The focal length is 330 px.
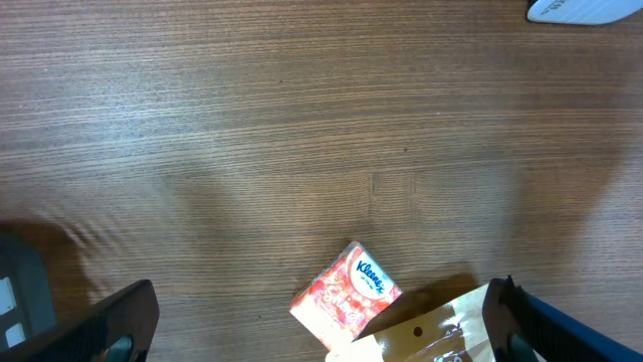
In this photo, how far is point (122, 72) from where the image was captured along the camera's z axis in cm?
25.2

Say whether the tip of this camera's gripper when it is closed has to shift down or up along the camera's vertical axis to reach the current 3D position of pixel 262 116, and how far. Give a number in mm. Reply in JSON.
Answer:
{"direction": "up", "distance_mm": 86}

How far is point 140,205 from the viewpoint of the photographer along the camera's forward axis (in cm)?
25.8

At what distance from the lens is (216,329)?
0.268 metres

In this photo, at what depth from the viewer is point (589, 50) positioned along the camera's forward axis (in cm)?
28.2

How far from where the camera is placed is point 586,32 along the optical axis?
28.1 cm

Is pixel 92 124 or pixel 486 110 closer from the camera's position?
pixel 92 124

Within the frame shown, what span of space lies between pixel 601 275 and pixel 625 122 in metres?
0.140

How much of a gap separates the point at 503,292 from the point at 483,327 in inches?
8.67

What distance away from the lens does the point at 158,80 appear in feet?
0.834

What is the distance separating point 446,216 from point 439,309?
0.076 meters

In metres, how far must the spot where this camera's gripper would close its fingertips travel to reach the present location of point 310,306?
0.161

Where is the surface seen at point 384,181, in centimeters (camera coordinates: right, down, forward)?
(5.2, 0.0, 27.4)

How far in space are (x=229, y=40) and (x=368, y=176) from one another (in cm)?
15.5

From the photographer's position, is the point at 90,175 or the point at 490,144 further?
the point at 490,144

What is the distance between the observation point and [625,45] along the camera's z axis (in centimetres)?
28.5

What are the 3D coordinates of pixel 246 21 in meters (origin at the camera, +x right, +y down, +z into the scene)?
(-0.060, -0.127, 0.257)

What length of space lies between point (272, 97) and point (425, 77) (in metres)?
0.128

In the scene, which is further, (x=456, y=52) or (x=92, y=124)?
(x=456, y=52)

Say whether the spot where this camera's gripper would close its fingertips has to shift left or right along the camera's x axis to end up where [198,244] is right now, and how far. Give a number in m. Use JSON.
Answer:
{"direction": "left", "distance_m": 0.099}

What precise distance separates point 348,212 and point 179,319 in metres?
0.164

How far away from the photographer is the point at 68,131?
25.1 cm

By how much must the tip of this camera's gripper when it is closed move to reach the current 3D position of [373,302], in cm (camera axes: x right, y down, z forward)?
(3.9, 5.7, 15.0)

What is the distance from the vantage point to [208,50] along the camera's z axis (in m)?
0.256

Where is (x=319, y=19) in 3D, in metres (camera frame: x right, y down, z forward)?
(-0.002, -0.131, 0.262)
